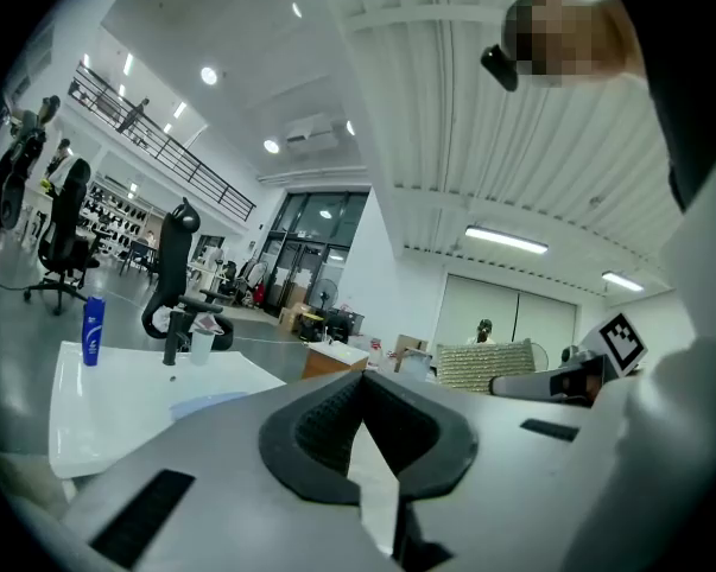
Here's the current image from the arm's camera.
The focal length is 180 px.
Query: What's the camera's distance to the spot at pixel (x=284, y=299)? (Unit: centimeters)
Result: That's 480.2 centimeters.
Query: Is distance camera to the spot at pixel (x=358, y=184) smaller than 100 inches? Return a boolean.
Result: false
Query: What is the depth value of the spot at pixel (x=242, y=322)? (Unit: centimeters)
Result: The spot at pixel (x=242, y=322) sits about 313.8 centimeters away.
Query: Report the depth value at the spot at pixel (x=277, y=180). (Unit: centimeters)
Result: About 558.6 centimeters from the camera.
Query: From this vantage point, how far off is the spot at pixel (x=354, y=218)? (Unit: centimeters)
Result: Its depth is about 494.4 centimeters.
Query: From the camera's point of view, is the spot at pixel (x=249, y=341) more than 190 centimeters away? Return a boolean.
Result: true
